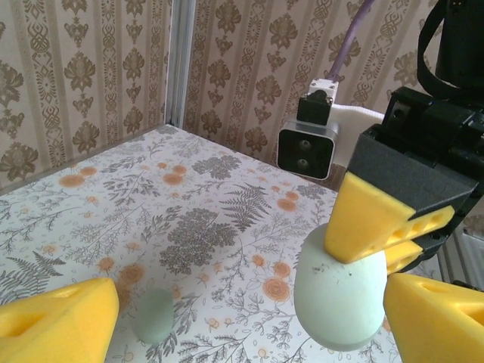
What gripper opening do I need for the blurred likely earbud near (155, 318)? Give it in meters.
Close to 0.044 meters.
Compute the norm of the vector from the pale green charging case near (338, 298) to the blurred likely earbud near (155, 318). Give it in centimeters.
About 27.3 centimeters, straight-line.
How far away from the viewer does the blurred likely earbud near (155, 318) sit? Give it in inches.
The blurred likely earbud near (155, 318) sits about 13.2 inches away.
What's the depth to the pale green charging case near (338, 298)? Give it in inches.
Estimated at 5.0 inches.
